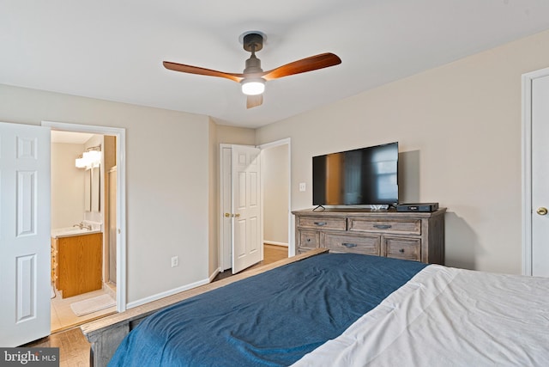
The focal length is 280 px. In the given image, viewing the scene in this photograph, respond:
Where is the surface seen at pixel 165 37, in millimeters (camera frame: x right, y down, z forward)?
(-791, -1055, 2012)

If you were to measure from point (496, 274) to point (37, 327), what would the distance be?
143 inches

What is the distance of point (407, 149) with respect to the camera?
3068 millimetres

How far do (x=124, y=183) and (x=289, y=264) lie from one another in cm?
234

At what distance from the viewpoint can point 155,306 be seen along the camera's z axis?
1.31 metres

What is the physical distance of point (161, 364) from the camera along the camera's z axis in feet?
2.86

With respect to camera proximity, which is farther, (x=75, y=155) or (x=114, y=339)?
(x=75, y=155)

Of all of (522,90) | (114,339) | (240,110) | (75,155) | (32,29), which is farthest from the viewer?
(75,155)

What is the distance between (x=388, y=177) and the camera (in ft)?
9.68

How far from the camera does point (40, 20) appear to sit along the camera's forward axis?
1.76 metres

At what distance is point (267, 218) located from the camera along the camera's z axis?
22.0 feet

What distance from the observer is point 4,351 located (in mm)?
2268

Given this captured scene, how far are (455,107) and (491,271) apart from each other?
156 centimetres

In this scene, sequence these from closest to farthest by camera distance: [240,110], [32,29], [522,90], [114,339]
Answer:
[114,339], [32,29], [522,90], [240,110]

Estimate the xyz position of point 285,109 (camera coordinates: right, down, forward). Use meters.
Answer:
(0.15, -1.04, 3.91)

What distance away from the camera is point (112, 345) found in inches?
45.8

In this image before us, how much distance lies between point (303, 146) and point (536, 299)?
3243 mm

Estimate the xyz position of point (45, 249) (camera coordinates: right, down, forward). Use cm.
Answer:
(-215, 62, 261)

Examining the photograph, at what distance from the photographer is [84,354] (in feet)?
7.79

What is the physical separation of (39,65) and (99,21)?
3.10 ft

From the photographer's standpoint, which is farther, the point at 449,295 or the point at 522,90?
the point at 522,90

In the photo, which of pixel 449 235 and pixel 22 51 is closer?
pixel 22 51

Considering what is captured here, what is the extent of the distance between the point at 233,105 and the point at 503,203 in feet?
9.90
